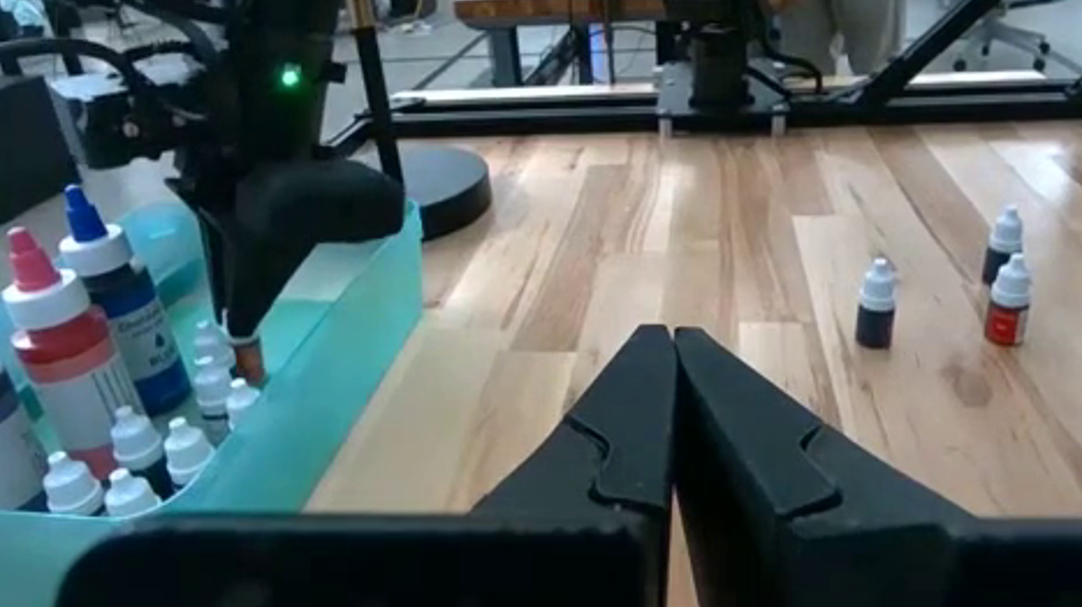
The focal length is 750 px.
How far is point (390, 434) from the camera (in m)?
0.360
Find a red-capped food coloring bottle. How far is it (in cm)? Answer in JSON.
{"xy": [63, 337], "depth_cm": 31.0}
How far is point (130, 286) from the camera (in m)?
0.361
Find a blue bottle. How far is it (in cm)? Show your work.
Position in the image: (93, 249)
Edge pixels: (65, 190), (180, 402)
Apparent size = sqrt((180 - 65)^2 + (402 - 190)^2) = 241 px
Actual size ≈ 11.9 cm
Depth = focal length * actual size / apparent size = 750 * 11.9 / 241 = 37.0 cm
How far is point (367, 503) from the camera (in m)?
0.319
